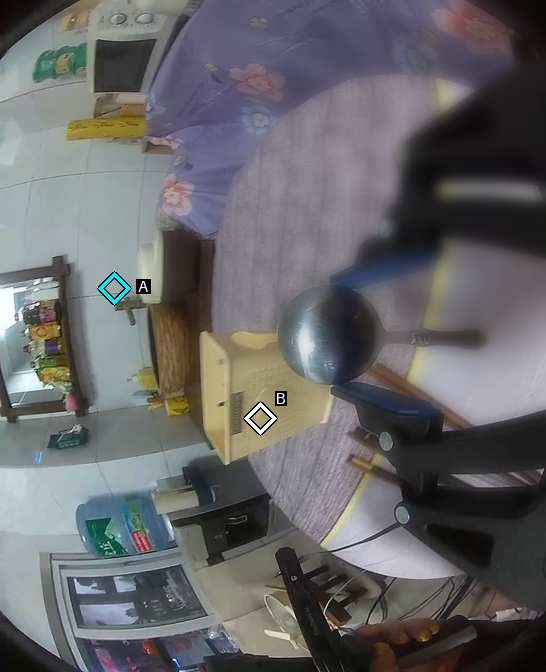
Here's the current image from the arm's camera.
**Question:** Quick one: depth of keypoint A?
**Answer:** 101.3 cm

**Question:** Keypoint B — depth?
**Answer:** 26.3 cm

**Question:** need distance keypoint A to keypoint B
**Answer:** 107.2 cm

